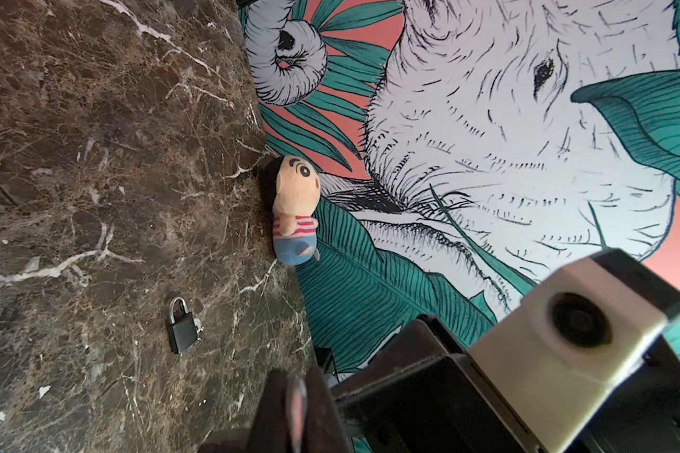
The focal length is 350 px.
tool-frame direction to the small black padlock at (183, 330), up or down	Down
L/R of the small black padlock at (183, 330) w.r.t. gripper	Left
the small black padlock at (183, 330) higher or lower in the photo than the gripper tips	Higher
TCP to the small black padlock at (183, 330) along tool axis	20.5 centimetres
